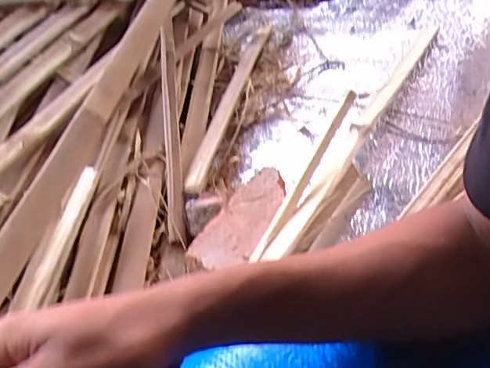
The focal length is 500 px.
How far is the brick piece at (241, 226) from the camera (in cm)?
58.7
